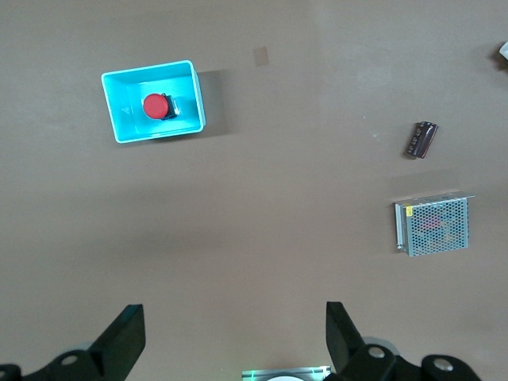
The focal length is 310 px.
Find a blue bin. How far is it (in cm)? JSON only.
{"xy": [175, 79], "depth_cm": 54.1}
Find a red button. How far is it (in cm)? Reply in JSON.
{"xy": [155, 106], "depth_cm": 47.5}
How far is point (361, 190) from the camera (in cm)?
58.1
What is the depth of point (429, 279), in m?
0.622
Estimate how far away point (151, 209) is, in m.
0.594
